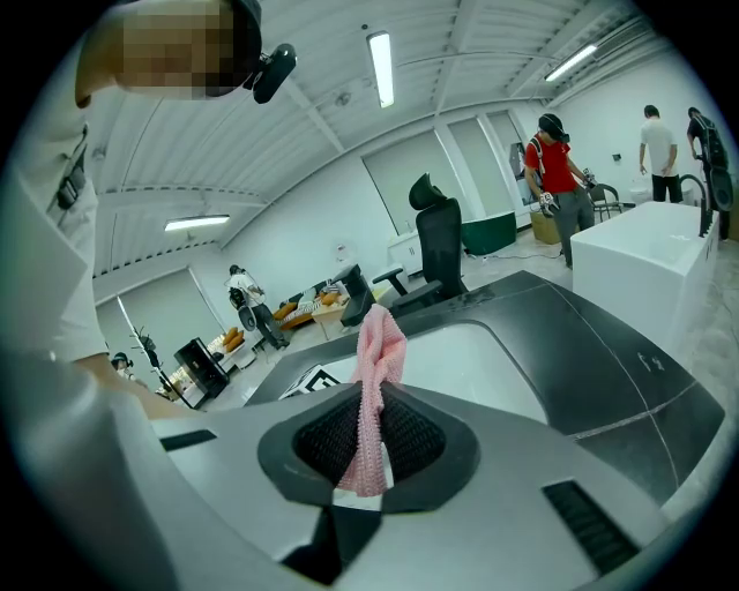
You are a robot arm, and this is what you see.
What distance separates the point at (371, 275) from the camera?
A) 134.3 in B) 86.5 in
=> A)
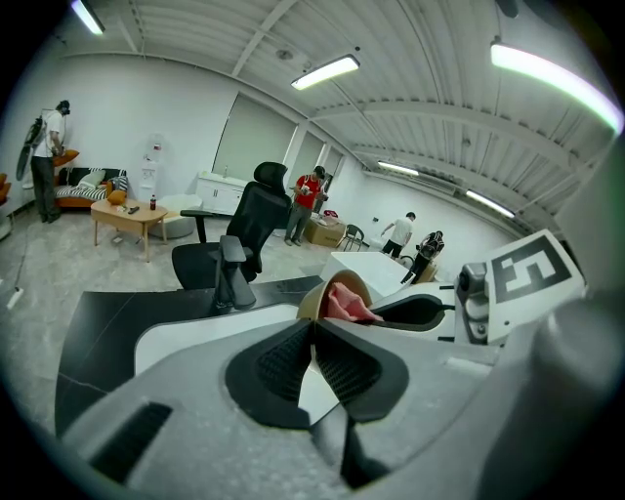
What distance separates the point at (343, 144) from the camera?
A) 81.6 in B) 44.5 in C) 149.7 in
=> C)
